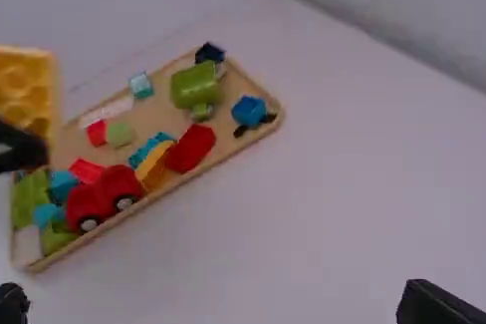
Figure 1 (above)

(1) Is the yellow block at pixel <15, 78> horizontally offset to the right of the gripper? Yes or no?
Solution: no
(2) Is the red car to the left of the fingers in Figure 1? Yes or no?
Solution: yes
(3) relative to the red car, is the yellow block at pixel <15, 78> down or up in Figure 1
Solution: up
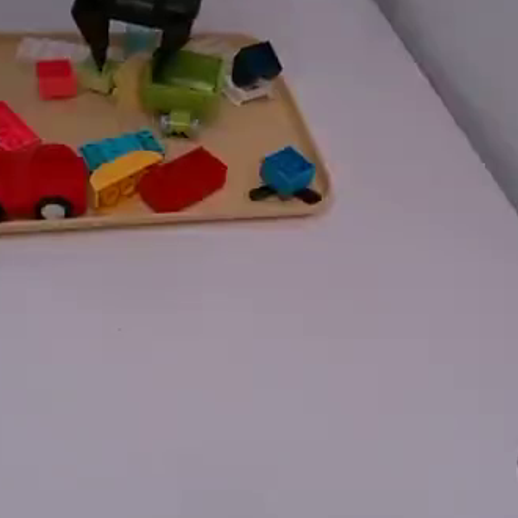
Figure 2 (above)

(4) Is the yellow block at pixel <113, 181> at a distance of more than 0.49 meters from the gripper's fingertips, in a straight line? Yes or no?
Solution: no
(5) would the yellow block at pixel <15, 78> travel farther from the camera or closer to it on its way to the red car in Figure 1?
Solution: farther
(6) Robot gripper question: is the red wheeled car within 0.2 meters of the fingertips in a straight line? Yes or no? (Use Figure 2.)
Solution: no
